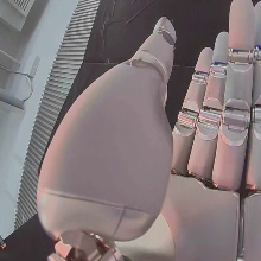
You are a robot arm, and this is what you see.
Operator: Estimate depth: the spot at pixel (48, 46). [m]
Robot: 1.504 m
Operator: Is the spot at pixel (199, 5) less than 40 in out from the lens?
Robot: yes
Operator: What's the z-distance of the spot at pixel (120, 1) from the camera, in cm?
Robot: 103.1 cm
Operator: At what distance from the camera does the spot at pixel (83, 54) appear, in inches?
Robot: 46.2 in
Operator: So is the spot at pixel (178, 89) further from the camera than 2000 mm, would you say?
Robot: no
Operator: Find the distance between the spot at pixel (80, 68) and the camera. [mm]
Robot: 1176 mm
